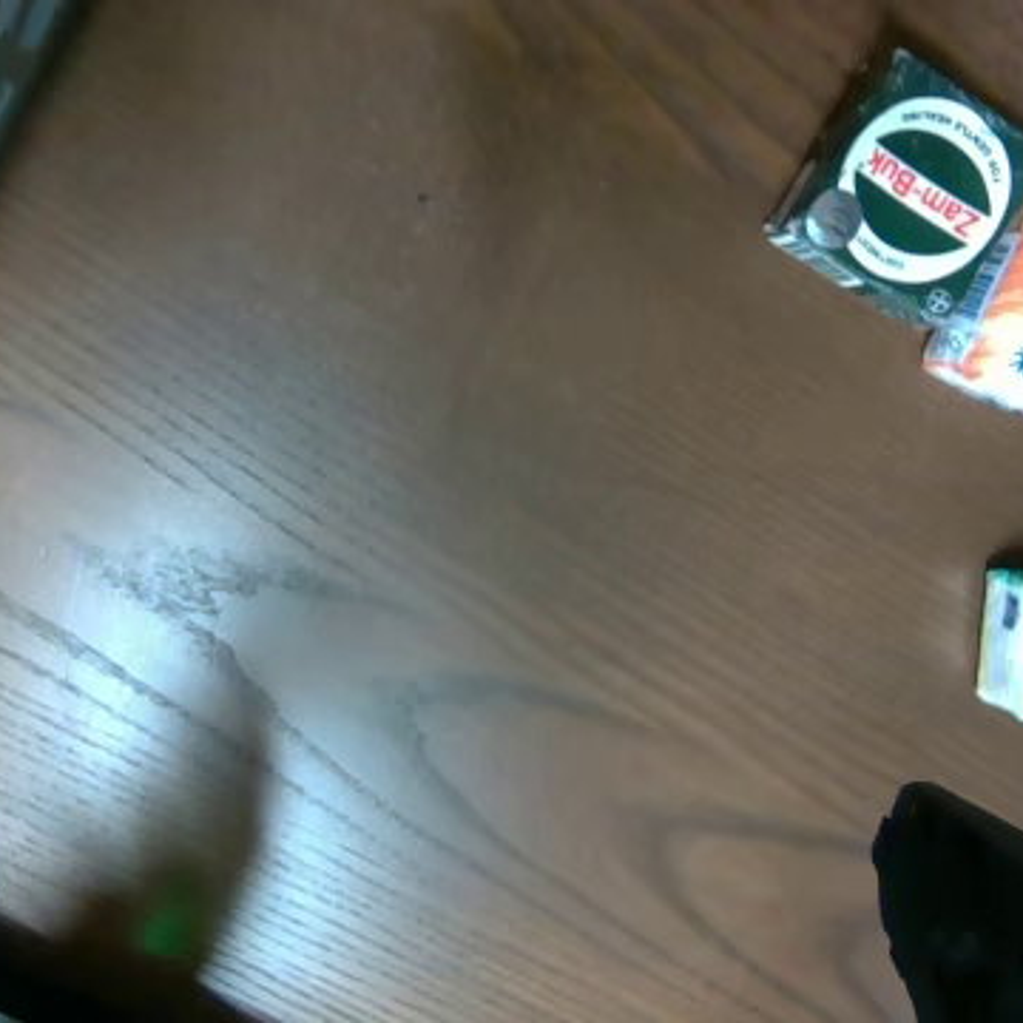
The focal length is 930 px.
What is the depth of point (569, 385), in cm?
32.2
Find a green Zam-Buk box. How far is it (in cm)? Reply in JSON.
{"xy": [919, 174], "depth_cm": 28.7}
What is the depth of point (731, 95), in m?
0.303
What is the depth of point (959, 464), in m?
0.333
